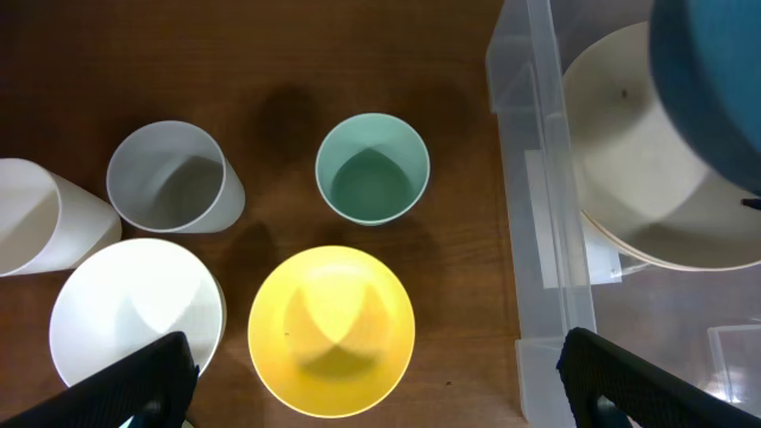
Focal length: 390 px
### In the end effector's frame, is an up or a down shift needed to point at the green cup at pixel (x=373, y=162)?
Down

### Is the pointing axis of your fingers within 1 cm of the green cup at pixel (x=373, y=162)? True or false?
False

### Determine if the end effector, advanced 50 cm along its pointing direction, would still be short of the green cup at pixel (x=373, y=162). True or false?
False

